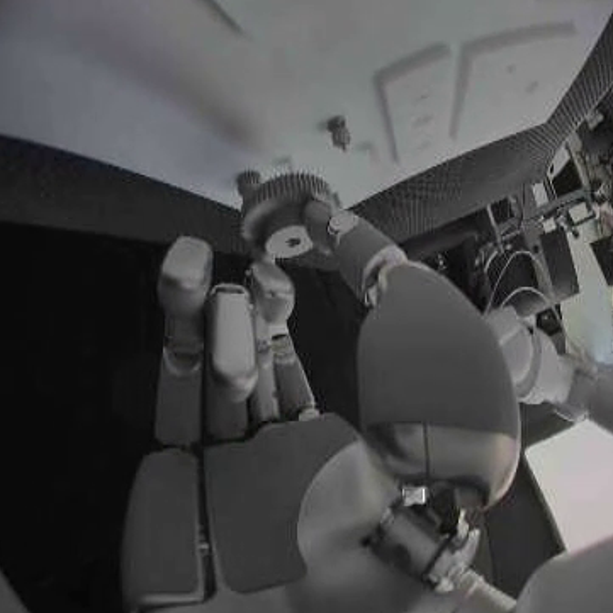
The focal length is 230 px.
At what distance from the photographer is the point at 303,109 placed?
12.8 centimetres

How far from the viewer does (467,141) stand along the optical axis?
190 mm

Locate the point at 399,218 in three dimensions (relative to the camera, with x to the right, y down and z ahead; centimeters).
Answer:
(18.2, -13.7, 40.9)

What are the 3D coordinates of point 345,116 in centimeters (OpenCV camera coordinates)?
(2.7, -11.0, 14.1)

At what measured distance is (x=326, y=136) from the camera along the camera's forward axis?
0.158 meters

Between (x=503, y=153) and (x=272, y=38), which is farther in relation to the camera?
(x=503, y=153)

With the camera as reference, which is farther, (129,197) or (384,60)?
(129,197)

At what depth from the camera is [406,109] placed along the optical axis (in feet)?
0.437

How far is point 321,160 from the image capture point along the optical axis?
7.30 inches

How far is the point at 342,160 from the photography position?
7.53 inches

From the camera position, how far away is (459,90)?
0.118 metres

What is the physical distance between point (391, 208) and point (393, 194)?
0.051 m

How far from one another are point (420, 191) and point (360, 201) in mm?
103

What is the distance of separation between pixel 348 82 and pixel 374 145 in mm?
74

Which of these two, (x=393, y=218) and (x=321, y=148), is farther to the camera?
(x=393, y=218)

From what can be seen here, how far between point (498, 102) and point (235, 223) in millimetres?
294

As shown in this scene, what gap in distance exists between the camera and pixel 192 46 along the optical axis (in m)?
0.069

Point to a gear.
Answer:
[284, 199]
